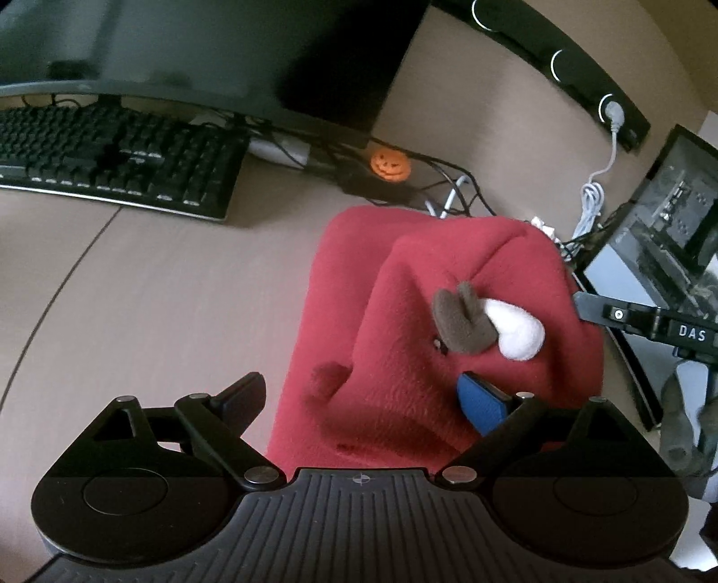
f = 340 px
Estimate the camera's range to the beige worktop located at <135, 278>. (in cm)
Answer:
21.3 cm
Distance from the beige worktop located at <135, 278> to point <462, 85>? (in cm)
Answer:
47.7 cm
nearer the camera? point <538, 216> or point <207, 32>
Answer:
Point <207, 32>
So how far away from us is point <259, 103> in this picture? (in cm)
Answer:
29.0 cm
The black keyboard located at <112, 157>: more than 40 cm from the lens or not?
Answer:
No
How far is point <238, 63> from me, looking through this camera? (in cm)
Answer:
25.7 cm
